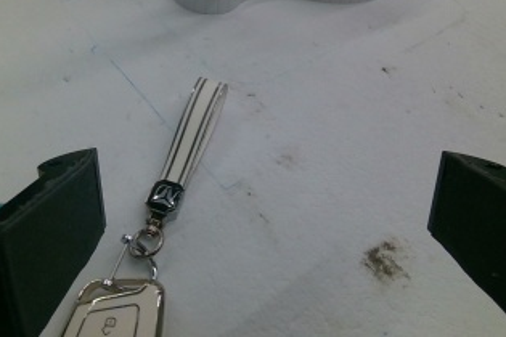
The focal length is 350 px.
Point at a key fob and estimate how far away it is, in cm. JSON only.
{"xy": [119, 308], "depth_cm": 13.4}
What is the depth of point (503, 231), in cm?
7.4
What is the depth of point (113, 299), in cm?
13.7
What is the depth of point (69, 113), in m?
0.209
